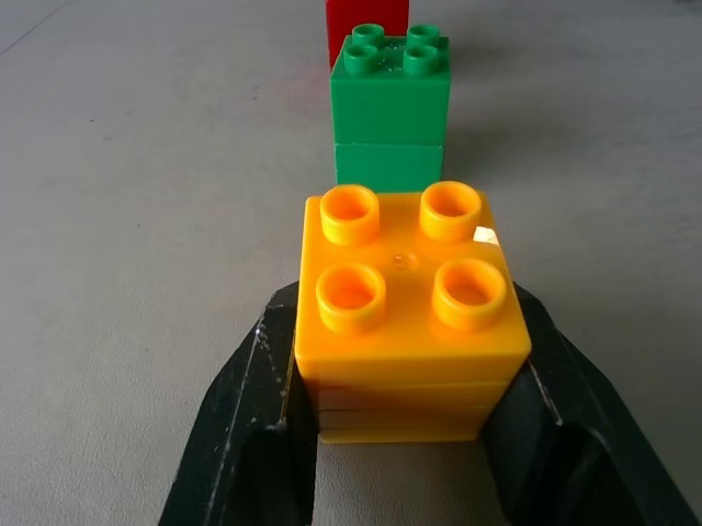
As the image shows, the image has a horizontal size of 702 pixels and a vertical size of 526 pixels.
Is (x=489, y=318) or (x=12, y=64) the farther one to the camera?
(x=12, y=64)

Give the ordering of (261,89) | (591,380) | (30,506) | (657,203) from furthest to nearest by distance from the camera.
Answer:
(261,89) → (657,203) → (30,506) → (591,380)

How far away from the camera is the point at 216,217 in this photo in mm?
137

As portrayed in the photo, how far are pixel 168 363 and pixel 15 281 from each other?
5.9 cm

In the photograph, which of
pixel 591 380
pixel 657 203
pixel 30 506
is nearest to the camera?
pixel 591 380

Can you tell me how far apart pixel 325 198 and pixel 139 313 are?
6.8 centimetres

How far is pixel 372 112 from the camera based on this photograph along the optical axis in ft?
0.40

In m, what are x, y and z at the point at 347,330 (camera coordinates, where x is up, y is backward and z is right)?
(-0.009, -0.062, -0.001)

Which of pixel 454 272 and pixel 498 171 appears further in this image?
pixel 498 171

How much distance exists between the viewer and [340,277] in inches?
2.57

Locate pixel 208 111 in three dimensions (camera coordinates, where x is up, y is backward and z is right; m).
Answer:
(0.066, -0.183, -0.061)

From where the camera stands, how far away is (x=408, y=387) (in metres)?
0.06

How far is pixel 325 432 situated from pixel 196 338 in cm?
4.6

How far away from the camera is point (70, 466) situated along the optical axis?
0.09 m

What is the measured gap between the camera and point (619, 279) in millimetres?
114

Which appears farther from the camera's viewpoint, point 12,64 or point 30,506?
point 12,64

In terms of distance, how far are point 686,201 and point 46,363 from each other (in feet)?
0.62

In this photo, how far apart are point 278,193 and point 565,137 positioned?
0.11 metres

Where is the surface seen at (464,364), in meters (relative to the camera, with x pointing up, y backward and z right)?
(-0.014, -0.063, 0.016)

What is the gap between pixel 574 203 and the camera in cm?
13.6

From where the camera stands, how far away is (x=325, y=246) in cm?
7.4

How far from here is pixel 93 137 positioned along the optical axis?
174 millimetres
